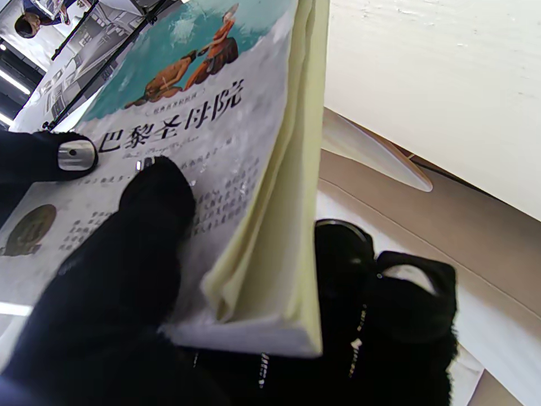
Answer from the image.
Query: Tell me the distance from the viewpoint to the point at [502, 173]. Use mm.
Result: 362 millimeters
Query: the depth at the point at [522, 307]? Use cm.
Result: 36.7 centimeters
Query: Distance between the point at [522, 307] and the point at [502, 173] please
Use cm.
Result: 14.8 centimeters
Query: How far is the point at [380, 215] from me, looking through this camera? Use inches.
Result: 19.0 inches
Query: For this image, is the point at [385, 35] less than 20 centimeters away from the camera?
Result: No
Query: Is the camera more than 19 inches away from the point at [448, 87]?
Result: No
